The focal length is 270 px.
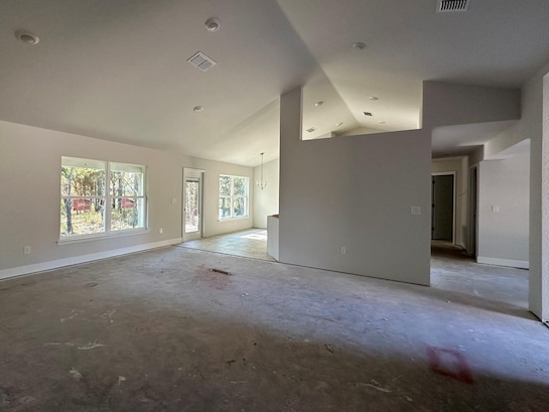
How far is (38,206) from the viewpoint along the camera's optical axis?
4.31 meters

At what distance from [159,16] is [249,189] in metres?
7.84

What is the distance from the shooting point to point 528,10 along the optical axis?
230 centimetres

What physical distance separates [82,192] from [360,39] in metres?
5.36

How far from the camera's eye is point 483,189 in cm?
570

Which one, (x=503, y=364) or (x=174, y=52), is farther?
(x=174, y=52)

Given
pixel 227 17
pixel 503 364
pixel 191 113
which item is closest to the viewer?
pixel 503 364

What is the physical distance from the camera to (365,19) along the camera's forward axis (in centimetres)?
279

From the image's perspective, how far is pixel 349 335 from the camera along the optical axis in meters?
2.69

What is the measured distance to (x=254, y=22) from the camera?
3.10 metres

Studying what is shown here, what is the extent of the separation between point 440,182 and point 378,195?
5298 millimetres

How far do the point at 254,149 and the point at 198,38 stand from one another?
17.5 feet

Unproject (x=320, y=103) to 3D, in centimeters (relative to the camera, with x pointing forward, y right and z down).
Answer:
(583, 99, -225)

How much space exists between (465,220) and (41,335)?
8.46m

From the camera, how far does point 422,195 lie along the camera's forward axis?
14.0ft

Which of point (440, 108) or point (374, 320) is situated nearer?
point (374, 320)

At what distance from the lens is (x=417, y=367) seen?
2.24 m

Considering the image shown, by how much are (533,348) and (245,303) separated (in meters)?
2.79

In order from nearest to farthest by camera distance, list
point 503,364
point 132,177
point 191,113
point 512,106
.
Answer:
point 503,364 < point 512,106 < point 191,113 < point 132,177

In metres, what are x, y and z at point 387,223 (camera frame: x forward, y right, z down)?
(4.50, 1.82, 0.26)

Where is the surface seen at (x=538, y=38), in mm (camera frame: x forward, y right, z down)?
(2605, 2486, -1589)

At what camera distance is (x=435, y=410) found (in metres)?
1.81
